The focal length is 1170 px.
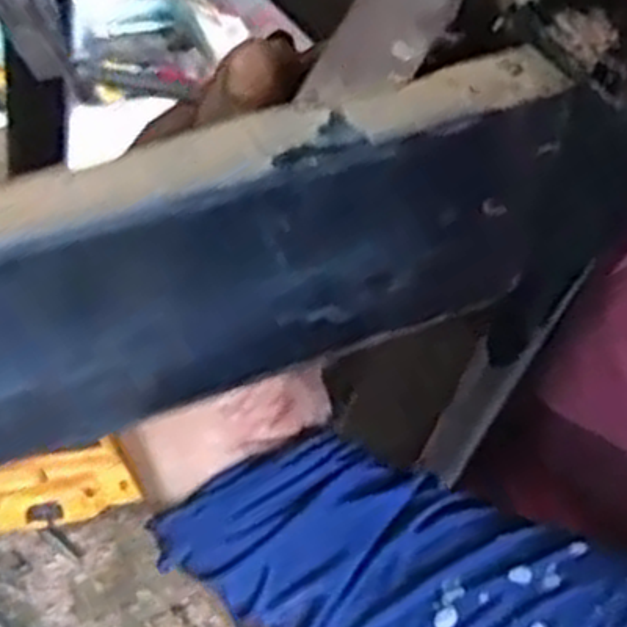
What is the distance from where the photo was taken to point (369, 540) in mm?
313

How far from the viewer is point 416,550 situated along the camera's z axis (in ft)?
1.026

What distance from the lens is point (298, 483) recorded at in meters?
0.319

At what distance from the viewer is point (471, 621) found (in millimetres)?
299

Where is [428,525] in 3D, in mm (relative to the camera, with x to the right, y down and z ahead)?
(31, 58, 317)

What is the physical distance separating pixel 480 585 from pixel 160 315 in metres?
0.113

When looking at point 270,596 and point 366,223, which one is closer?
point 366,223

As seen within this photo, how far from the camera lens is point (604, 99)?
290 millimetres

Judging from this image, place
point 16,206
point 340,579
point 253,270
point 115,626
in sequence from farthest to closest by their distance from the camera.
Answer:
point 115,626 → point 340,579 → point 253,270 → point 16,206

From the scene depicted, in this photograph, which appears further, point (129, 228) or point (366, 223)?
point (366, 223)

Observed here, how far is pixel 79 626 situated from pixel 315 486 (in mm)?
358

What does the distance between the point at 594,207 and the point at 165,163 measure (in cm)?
12.1

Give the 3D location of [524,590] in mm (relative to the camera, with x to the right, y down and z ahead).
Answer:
(55, 72, 304)

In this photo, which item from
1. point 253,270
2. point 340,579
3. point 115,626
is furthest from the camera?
point 115,626

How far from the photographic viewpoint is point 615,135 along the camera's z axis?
297mm

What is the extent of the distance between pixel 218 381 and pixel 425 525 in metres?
0.071

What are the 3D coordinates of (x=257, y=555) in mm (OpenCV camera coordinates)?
(-15, 65, 310)

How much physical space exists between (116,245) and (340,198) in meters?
0.055

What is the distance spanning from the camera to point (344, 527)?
0.314 meters

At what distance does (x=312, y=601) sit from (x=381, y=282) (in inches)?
3.37

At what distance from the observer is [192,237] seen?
25.2cm

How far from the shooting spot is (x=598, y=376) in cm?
35.6
